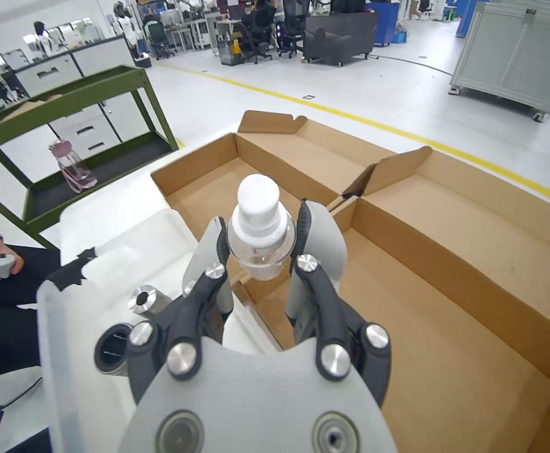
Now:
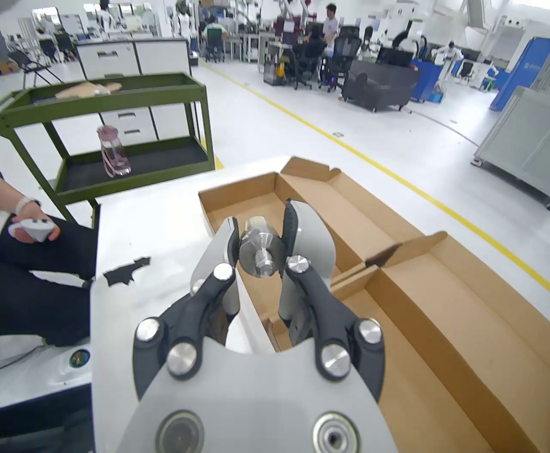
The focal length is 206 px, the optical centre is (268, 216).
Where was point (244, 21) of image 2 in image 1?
[187, 8]
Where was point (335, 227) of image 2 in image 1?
[304, 169]
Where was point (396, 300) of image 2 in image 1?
[387, 227]
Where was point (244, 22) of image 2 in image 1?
[187, 9]
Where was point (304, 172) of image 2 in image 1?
[266, 127]
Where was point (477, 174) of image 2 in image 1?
[457, 102]
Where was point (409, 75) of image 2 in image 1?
[367, 19]
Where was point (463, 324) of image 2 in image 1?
[469, 234]
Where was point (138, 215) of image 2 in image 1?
[98, 217]
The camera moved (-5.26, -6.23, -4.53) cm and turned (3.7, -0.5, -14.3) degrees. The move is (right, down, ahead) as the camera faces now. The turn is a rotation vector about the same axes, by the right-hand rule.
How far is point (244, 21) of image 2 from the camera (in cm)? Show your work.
Same point in image 1: (187, 8)
Lens distortion: too large to triangulate
Depth ~ 457.8 cm
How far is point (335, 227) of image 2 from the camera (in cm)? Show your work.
Same point in image 1: (304, 169)
Lens distortion: small
Without the rotation = (304, 169) rotated by (-3.7, 0.5, 14.3) degrees = (314, 193)
Disparity in y = 193 - 227 = -34 px
Pixels from centre = 193 - 216 = -23 px
Depth = (focal length * move down - pixels from centre * move ahead) / disparity = (206 * (-6.23) - (-23) * (-4.53)) / (-34) = (-1283.38 - 104.19) / (-34) = -1387.57 / (-34) = 40.8 cm
